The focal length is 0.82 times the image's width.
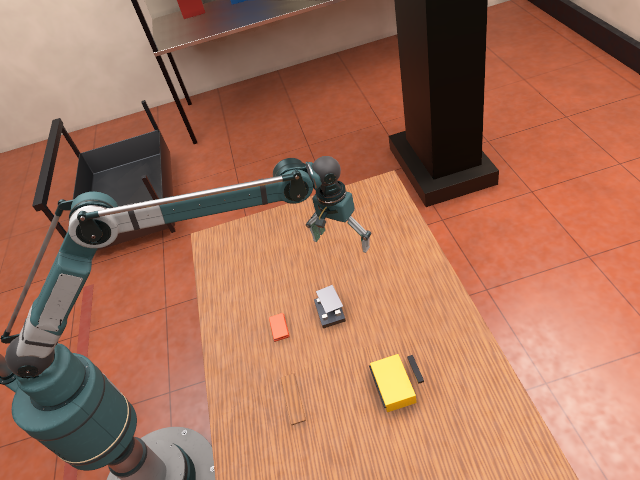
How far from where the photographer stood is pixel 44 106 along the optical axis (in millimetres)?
4801

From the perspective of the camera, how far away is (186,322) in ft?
10.294

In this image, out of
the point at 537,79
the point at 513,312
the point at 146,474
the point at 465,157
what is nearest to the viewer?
the point at 146,474

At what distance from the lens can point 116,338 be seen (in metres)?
3.153

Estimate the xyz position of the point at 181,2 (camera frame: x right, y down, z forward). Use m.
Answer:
(-1.083, -1.857, 4.139)

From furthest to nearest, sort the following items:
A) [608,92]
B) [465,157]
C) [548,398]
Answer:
[608,92]
[465,157]
[548,398]

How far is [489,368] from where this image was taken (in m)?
1.718

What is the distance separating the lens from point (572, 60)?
14.041ft

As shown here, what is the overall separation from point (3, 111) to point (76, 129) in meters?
0.604

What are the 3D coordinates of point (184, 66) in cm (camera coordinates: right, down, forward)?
(-124.5, -159.5, 486.5)

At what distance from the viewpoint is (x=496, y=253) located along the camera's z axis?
3060 millimetres

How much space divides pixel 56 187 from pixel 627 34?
4.706m

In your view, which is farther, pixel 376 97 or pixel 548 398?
pixel 376 97

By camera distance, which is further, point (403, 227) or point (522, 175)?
point (522, 175)

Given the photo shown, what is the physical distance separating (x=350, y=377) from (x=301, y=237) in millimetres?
722

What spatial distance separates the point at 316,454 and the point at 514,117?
10.232 ft

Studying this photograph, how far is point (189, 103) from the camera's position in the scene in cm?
493.8

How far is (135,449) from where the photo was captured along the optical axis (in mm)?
2139

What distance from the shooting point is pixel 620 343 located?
8.337 ft

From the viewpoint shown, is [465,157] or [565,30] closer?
[465,157]

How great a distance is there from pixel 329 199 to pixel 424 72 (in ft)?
5.657

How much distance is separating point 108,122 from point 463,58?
351.6 cm

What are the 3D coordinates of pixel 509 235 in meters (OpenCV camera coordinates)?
(1.122, -0.027, 3.135)
